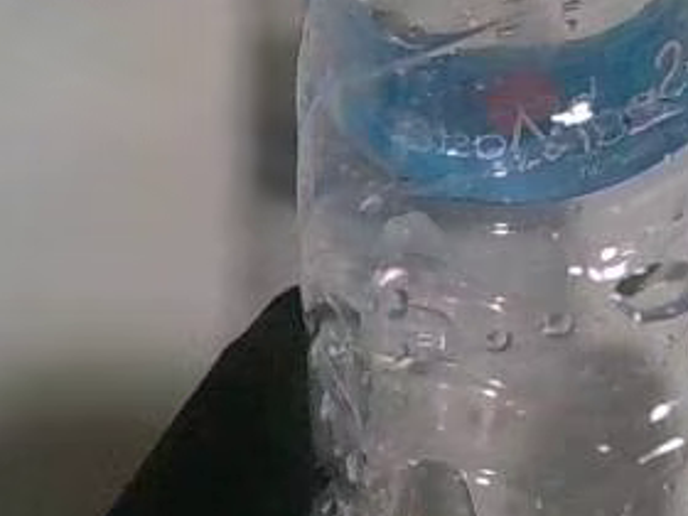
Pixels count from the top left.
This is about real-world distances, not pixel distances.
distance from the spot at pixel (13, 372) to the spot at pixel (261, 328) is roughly 38 mm
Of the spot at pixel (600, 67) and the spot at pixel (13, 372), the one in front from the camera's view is the spot at pixel (600, 67).
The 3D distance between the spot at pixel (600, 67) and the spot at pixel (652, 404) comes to 33 mm.
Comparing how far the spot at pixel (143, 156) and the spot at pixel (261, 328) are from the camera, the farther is the spot at pixel (143, 156).
